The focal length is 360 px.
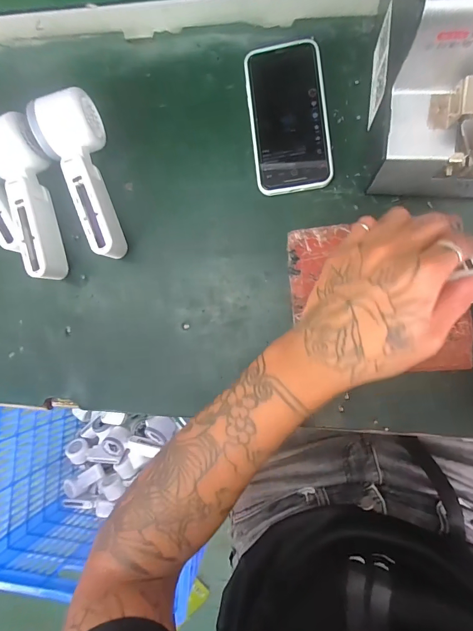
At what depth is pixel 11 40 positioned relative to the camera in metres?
0.402

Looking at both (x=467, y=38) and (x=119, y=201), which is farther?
(x=119, y=201)

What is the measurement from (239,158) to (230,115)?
4.6 centimetres

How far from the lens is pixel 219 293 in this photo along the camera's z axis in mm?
370

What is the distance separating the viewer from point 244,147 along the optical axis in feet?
1.207

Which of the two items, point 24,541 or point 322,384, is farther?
point 24,541

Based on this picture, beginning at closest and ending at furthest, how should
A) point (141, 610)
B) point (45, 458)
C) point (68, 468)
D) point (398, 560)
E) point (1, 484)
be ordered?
point (141, 610) → point (398, 560) → point (1, 484) → point (45, 458) → point (68, 468)

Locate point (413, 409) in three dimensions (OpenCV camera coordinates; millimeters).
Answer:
(243, 129, 497)

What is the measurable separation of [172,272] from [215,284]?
4.9 cm

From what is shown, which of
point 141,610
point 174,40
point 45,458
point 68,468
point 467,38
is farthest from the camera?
point 68,468

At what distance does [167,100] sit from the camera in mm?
384

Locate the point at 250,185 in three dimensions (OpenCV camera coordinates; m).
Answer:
(0.014, -0.131, 0.366)

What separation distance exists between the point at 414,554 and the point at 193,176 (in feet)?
1.442

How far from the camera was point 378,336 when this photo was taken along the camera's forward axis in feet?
0.757

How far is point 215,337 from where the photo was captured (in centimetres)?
36.8

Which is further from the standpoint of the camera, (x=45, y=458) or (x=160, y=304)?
(x=45, y=458)

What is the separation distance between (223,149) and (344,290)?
21.8 cm

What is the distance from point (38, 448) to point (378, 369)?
3.176 feet

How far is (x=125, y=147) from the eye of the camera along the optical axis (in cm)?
38.9

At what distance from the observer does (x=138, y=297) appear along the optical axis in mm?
387

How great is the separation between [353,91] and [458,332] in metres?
0.253

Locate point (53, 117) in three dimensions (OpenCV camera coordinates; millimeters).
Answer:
(-174, -189, 345)

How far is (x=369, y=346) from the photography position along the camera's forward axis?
23.3 cm
